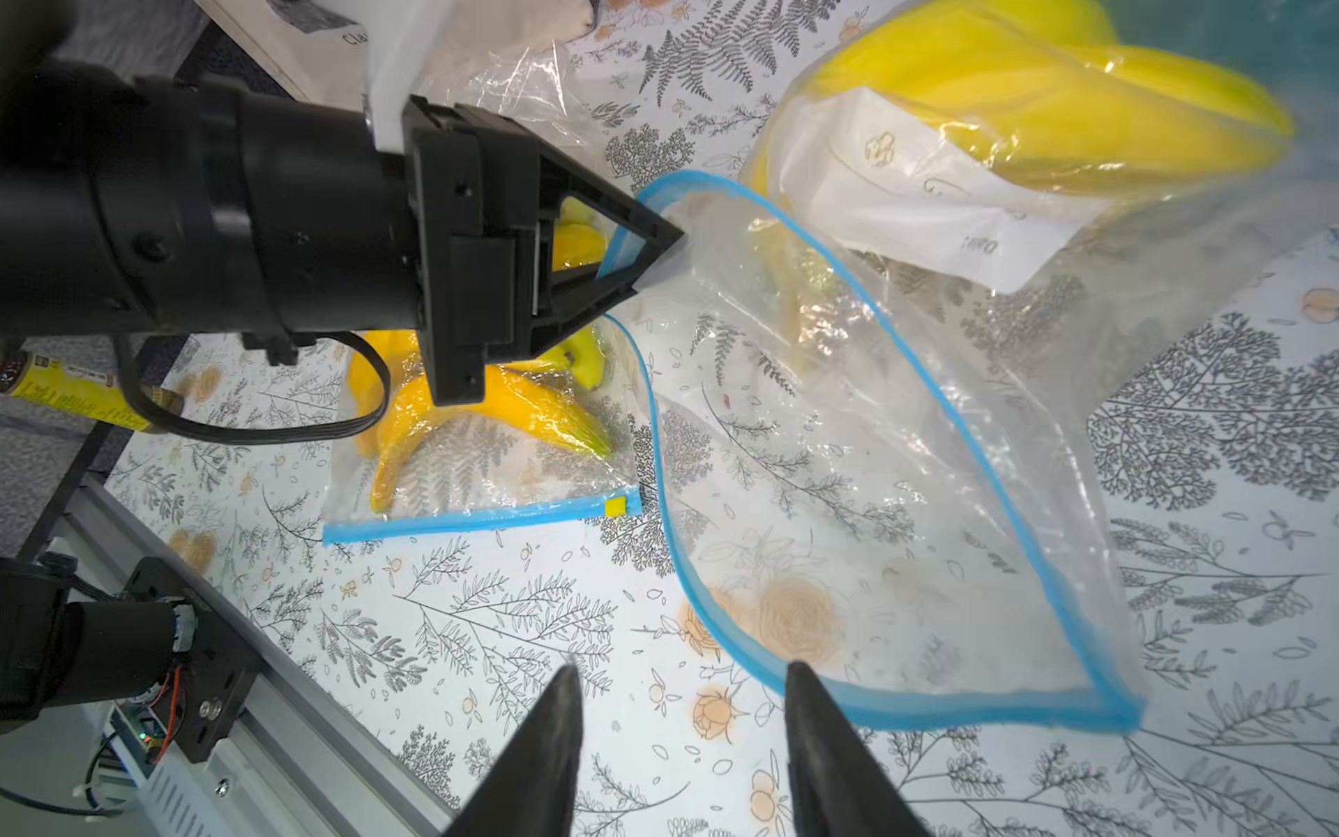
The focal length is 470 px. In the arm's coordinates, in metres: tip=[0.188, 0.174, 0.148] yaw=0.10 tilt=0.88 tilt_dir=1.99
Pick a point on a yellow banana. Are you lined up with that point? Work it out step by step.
Yellow banana: at (523, 402)
Where the gripper would land if it went straight down: (784, 648)
Gap right in the image ≈ -0.142 m
Gap up in the image ≈ 0.123 m
Image right, in the arm's axes = (cos(yaw), sin(yaw)) = (cos(0.10), sin(0.10)) = (0.995, 0.100)
Image up, in the arm's axes = (-sin(yaw), cos(yaw)) = (-0.100, 0.995)
Move = gap right × image right + gap up × image up = -0.142 × (0.995, 0.100) + 0.123 × (-0.100, 0.995) = (-0.154, 0.108) m
Goal = tip + move = (0.188, 0.174) + (-0.154, 0.108) = (0.034, 0.282) m
Length of the move = √((-0.154)² + 0.108²) = 0.188 m
Lined up (within 0.02 m)? 0.188 ≥ 0.02, so no
